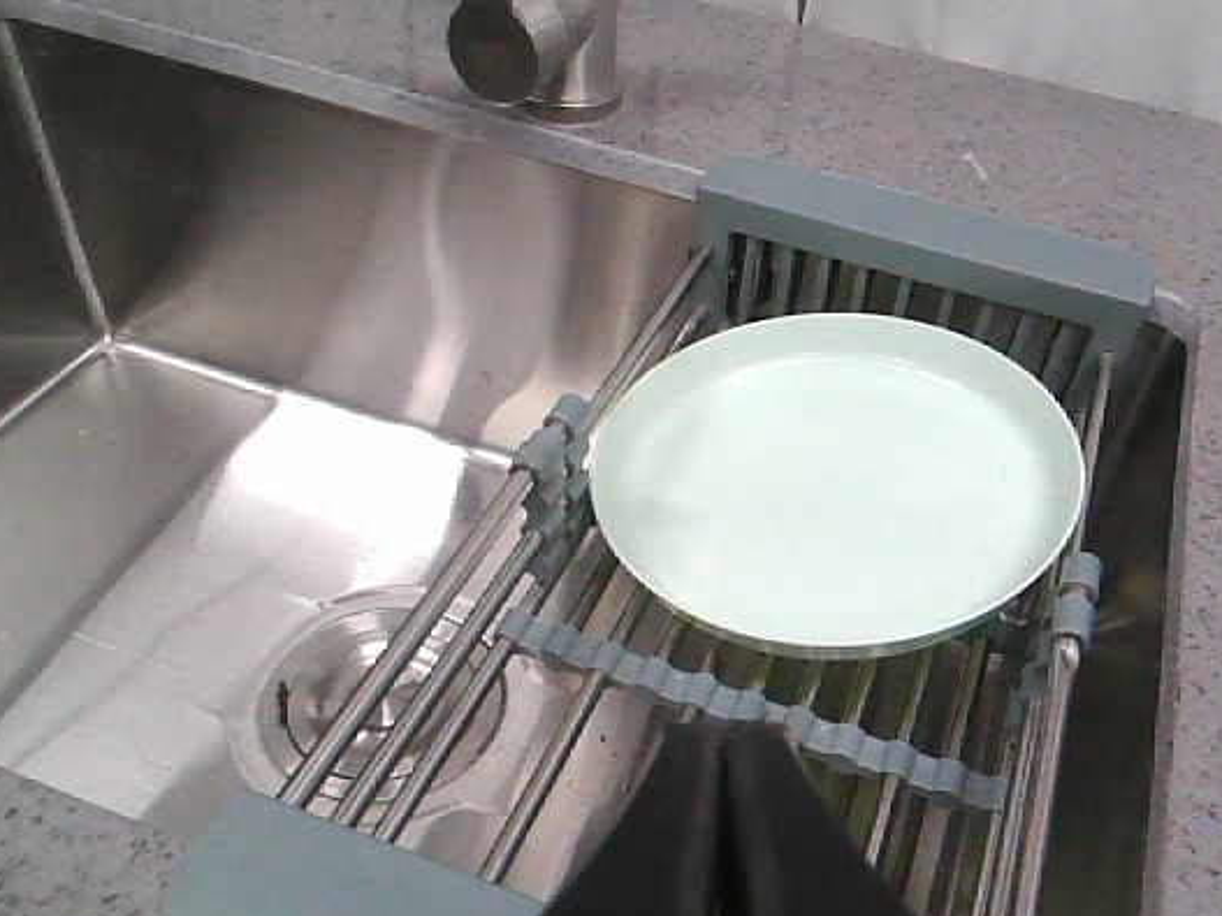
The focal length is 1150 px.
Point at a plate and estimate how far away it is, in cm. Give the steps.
Pixel: (828, 485)
Opposite edges: (592, 485), (1084, 485)
Apparent size = 1084 - 592 = 492 px
Physical size ≈ 17.1 cm
Distance = focal length * physical size / apparent size = 1150 * 17.1 / 492 = 40.0 cm
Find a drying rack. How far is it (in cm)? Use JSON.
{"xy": [849, 253], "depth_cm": 47.3}
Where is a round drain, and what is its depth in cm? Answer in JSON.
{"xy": [328, 655], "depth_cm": 52.0}
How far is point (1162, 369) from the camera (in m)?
0.440
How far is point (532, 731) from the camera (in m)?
0.467
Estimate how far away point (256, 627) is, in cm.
53.0
